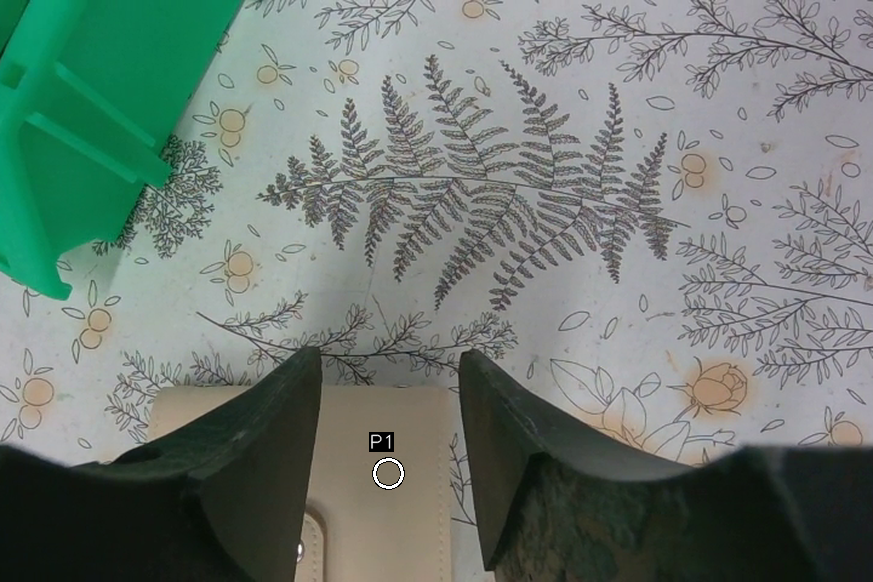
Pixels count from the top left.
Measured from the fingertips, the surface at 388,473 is 5 centimetres away.
